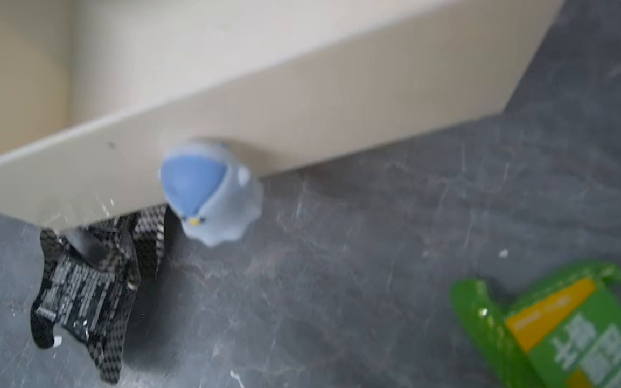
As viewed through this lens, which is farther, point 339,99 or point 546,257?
point 546,257

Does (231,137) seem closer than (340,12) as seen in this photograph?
Yes

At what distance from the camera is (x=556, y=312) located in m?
0.134

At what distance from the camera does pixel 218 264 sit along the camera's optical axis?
18.0cm

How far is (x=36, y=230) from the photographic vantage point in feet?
0.689

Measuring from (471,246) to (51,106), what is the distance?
188 millimetres

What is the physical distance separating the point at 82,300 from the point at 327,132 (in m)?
0.150

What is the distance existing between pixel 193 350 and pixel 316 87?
0.444 feet

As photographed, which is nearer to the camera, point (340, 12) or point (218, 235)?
point (218, 235)

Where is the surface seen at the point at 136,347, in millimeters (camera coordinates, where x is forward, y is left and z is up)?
(172, 91, -75)

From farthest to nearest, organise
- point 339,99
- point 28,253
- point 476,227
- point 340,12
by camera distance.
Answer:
point 28,253, point 476,227, point 340,12, point 339,99

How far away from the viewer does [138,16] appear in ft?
0.533

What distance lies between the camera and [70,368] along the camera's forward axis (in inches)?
6.86

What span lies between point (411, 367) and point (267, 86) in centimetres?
12.1

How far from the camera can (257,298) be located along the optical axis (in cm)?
17.1

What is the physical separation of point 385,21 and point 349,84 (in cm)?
1.7

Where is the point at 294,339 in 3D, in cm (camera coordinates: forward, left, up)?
(16.2, 0.8, -6.2)

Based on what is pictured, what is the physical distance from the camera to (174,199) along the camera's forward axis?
3.71 inches

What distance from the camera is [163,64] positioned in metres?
0.151

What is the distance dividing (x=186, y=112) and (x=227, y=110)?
0.010 metres

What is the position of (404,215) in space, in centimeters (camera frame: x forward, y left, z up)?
(17.3, -4.1, -0.9)

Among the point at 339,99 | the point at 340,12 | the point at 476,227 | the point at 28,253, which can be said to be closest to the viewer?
the point at 339,99

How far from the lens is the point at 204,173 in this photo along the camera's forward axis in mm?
92
